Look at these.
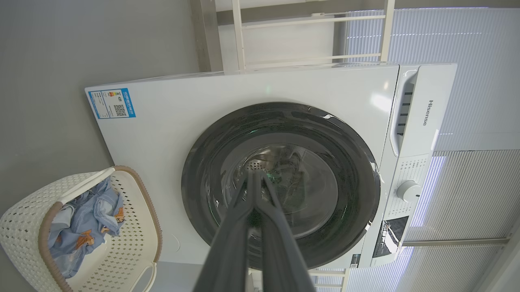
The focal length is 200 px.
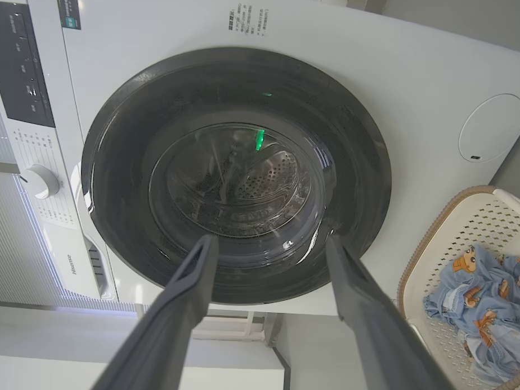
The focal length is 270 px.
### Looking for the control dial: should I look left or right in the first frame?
Right.

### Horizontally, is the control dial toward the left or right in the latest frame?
Left.

